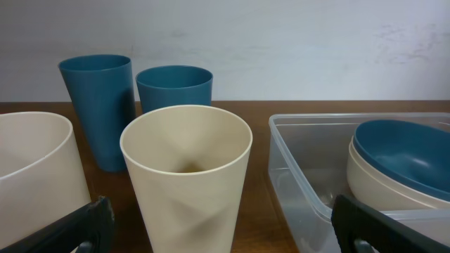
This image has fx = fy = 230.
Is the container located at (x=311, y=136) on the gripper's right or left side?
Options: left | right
right
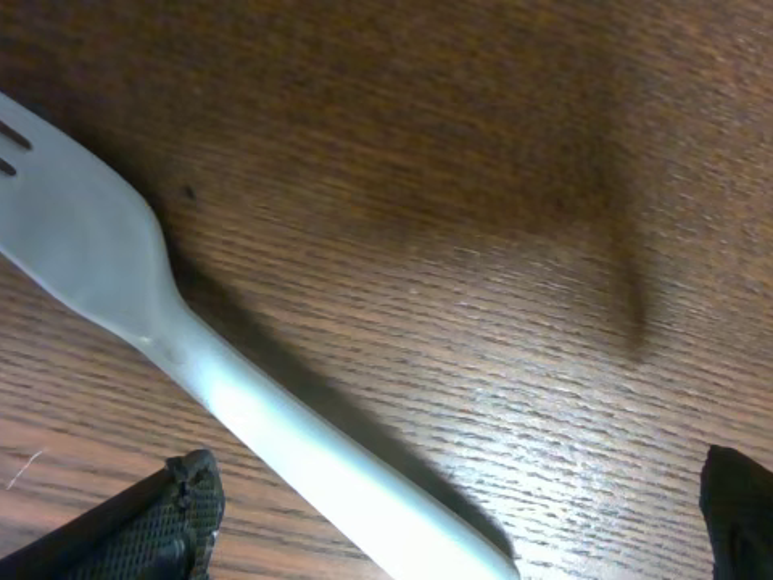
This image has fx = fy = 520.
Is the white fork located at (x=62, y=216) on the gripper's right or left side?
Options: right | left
left
